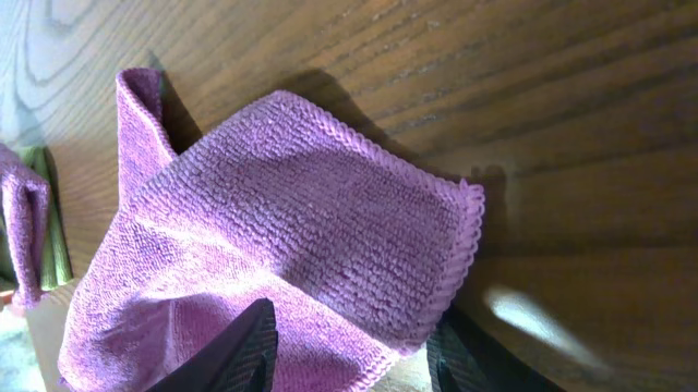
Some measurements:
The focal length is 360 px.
Would turning the camera right swing it toward or away from the green cloth near <57, 272>?
=> away from
Is the pixel column number of the green cloth near <57, 272> higher than that of the image's centre column?
=> no
